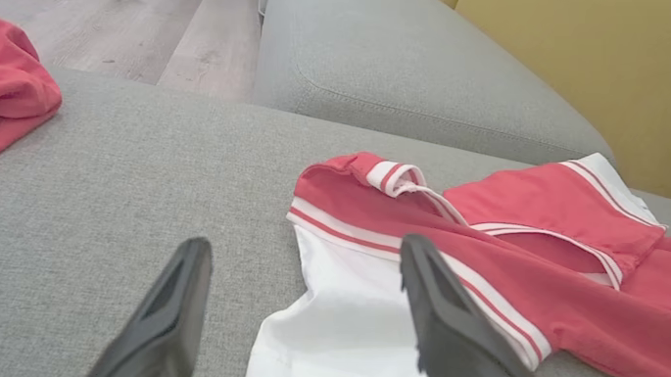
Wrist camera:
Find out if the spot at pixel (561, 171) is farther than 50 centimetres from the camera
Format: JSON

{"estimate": false}

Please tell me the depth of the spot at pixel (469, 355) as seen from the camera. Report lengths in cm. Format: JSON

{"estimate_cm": 7.5}

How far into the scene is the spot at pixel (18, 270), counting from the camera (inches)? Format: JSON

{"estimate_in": 8.3}

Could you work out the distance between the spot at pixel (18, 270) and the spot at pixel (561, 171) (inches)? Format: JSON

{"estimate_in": 13.6}

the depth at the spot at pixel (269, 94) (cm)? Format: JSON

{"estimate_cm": 73.8}

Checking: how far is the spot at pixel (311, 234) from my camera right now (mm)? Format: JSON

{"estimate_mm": 262}

